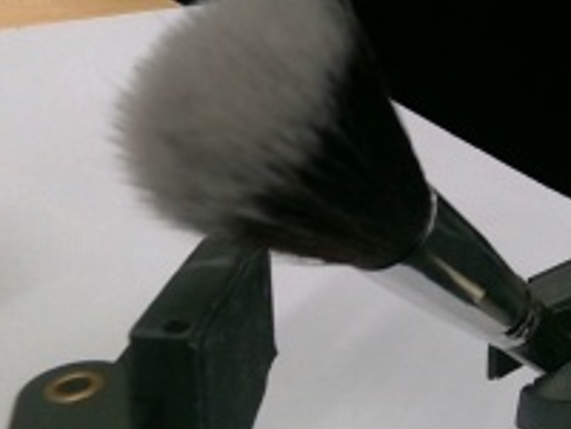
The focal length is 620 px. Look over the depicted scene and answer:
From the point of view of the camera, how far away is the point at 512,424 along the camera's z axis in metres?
0.261

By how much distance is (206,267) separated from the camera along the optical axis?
0.087 metres

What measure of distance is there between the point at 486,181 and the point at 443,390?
0.707ft

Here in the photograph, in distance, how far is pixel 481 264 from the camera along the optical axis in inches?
3.36

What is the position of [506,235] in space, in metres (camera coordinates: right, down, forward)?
(0.144, 0.014, 0.387)

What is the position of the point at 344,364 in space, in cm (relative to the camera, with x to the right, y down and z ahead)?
(2.6, 6.6, 26.8)

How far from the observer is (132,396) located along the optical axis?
0.074m

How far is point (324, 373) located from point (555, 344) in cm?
15.0

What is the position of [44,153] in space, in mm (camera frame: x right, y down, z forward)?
(-123, -31, 342)

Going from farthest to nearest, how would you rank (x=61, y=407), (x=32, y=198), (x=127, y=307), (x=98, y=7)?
(x=98, y=7) > (x=32, y=198) > (x=127, y=307) > (x=61, y=407)

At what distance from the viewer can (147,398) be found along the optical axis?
0.075m

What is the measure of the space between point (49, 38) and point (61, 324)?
26.2 cm

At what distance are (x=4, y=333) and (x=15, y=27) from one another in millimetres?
313

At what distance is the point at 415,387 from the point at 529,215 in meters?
0.200

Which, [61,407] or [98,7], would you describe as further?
[98,7]

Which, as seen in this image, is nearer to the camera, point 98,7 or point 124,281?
point 124,281

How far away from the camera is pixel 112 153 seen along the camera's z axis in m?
0.357

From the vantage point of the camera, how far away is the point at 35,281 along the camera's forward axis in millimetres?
270

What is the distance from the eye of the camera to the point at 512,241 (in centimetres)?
38.2

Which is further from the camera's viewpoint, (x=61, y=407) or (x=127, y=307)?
(x=127, y=307)

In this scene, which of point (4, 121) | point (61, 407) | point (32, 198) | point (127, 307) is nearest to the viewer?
point (61, 407)

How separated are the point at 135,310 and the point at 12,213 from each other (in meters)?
0.079

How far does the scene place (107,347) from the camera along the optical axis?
9.86 inches
